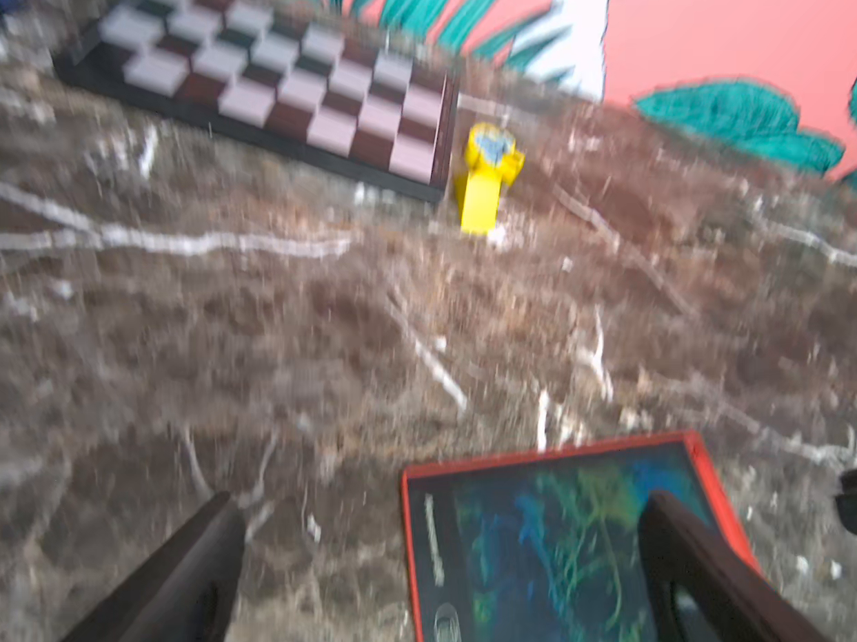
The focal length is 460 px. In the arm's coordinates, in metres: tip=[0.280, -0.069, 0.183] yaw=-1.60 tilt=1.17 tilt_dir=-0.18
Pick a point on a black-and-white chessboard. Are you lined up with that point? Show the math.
Black-and-white chessboard: pixel (194, 53)
Where the gripper would land if it went straight down: (323, 593)
Offset right in the image ≈ -0.145 m
Offset up in the image ≈ 0.303 m
Image right, in the arm's axes = (cos(yaw), sin(yaw)) = (cos(-1.60), sin(-1.60)) = (-0.029, -1.000)
Image up, in the arm's axes = (-sin(yaw), cos(yaw)) = (1.000, -0.029)
Move = offset right × image right + offset up × image up = -0.145 × (-0.029, -1.000) + 0.303 × (1.000, -0.029) = (0.307, 0.136) m
New position = tip + move = (0.280, -0.069) + (0.307, 0.136) = (0.587, 0.067) m
Distance to move = √(0.307² + 0.136²) = 0.336 m
Lined up (within 0.02 m)? 0.336 ≥ 0.02, so no
